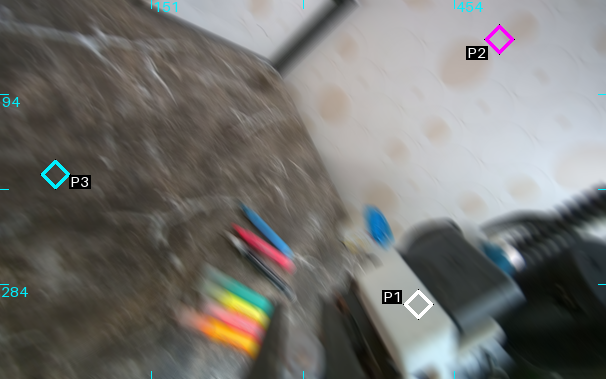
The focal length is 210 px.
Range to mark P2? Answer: 50.4 cm.
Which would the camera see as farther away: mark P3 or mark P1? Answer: Mark P3.
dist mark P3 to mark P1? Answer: 28.6 cm.
